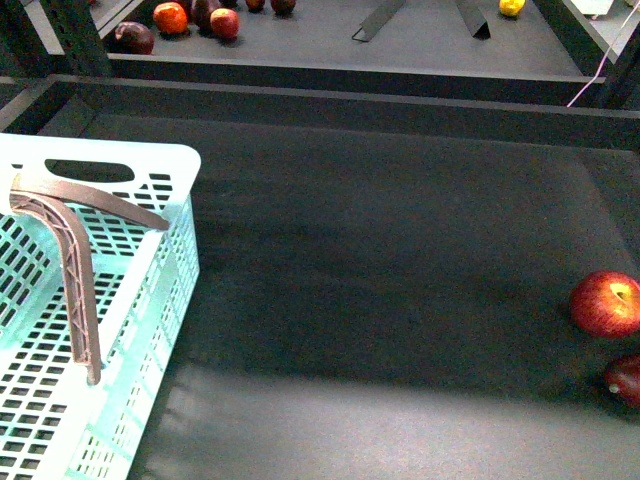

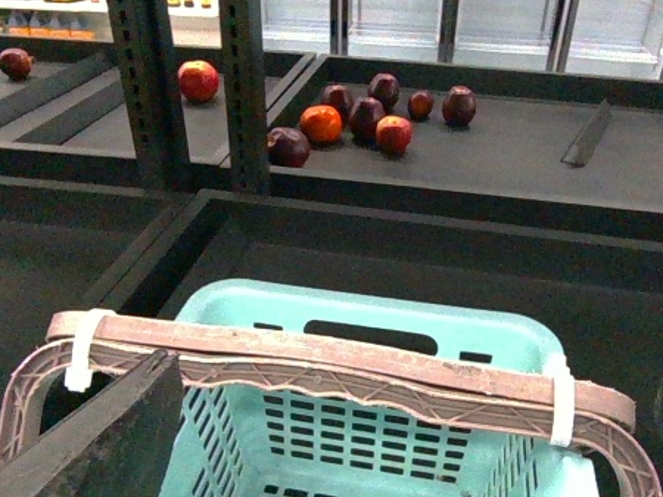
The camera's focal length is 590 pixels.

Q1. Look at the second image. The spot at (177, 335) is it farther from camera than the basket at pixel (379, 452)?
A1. No

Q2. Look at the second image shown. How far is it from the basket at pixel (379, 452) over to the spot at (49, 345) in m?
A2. Around 0.321 m

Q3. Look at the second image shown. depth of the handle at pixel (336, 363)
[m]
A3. Around 0.263 m

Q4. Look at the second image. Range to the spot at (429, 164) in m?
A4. Around 1.188 m

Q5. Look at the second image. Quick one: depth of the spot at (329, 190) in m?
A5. Around 0.960 m

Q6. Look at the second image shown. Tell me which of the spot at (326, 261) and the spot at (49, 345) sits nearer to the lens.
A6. The spot at (49, 345)

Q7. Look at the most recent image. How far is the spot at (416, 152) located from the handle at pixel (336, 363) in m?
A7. Around 1.020 m

